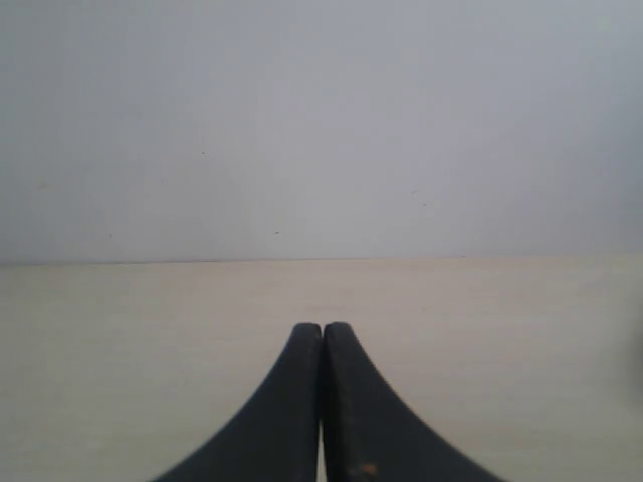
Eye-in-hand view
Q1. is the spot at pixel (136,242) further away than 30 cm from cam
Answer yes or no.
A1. yes

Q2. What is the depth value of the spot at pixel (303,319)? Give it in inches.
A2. 22.1 in

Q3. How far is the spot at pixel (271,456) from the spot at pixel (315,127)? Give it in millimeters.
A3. 601 mm

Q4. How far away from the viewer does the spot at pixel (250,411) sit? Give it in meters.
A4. 0.079 m

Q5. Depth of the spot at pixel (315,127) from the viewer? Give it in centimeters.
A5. 64.7 cm

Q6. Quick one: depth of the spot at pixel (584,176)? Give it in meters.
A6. 0.659 m

